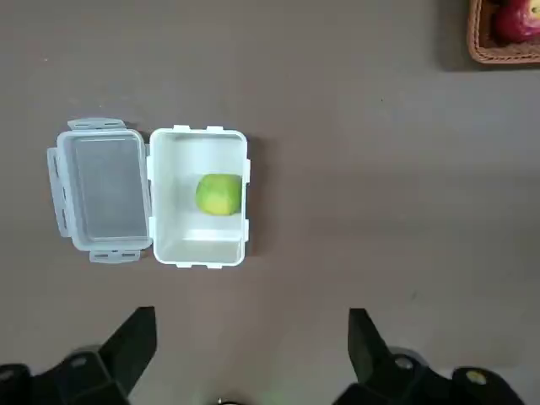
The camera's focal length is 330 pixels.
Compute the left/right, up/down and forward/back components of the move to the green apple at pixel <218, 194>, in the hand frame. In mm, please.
left 85 millimetres, then up 23 millimetres, then forward 383 millimetres
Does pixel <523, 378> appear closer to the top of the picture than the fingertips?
no
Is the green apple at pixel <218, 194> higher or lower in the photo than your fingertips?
higher
